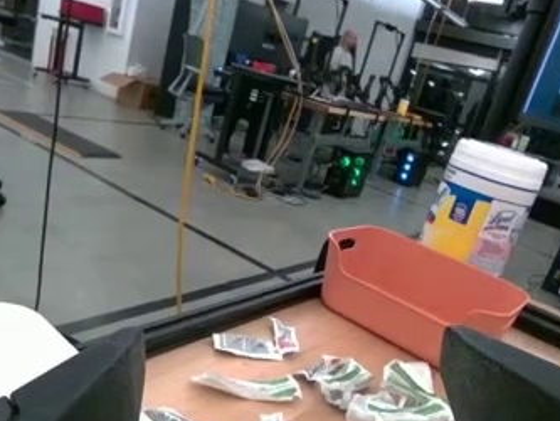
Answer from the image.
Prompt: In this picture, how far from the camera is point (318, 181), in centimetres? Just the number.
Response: 473

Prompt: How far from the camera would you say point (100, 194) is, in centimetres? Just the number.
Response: 316

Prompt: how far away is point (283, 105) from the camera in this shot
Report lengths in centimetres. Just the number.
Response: 456

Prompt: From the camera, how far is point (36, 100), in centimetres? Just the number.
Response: 491

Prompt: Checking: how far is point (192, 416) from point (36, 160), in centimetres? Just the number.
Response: 342

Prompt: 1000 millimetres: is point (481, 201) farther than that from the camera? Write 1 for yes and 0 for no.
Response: 0

